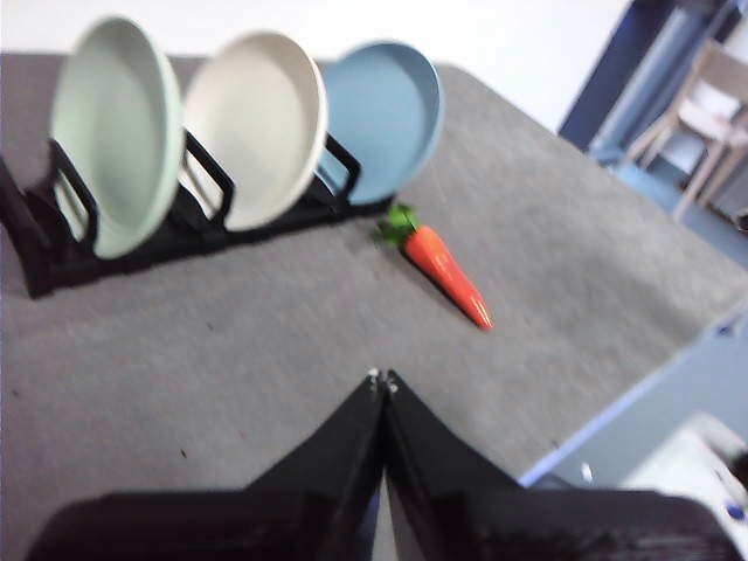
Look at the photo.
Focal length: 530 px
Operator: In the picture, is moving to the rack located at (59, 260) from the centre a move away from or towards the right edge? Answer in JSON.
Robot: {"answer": "away from"}
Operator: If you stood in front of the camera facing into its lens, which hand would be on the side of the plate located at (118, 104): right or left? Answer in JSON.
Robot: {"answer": "right"}
